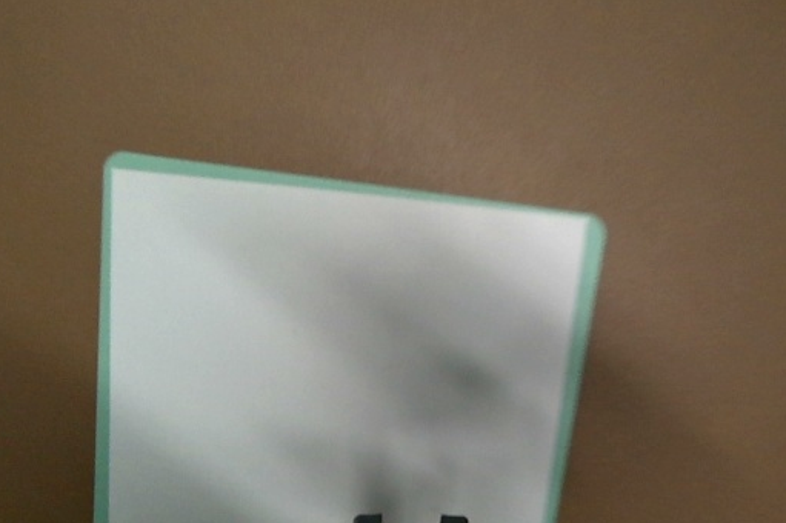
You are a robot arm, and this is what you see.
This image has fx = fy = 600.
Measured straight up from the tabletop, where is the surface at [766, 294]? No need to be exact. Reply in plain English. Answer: Measured up from the tabletop, the surface at [766, 294] is at 0 cm.
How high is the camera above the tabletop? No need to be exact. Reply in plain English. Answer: The camera is 27 cm above the tabletop.
